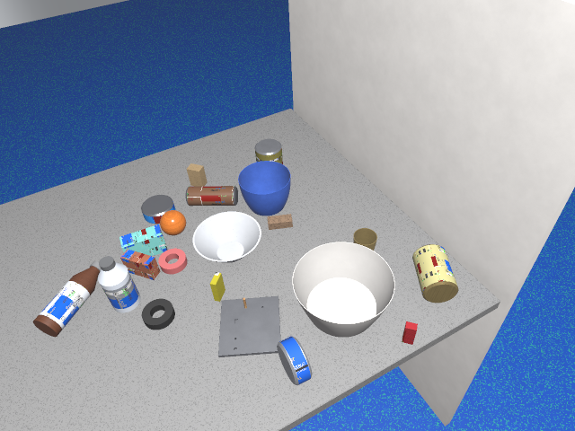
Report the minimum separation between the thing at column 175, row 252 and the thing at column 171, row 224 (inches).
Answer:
2
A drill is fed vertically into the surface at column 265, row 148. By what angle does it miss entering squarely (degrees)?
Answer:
2
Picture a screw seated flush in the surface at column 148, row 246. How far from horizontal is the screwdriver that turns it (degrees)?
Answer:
0
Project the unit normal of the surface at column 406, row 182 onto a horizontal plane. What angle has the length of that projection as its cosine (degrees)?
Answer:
0
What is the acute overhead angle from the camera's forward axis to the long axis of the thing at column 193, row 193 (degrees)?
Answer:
85
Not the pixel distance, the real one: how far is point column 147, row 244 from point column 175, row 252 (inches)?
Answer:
3
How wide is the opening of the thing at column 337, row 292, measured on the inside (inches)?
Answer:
8
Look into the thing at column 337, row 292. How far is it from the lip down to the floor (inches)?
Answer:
4
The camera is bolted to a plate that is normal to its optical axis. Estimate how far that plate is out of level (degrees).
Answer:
46
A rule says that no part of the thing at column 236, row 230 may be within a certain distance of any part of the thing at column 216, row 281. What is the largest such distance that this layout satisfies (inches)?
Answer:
1
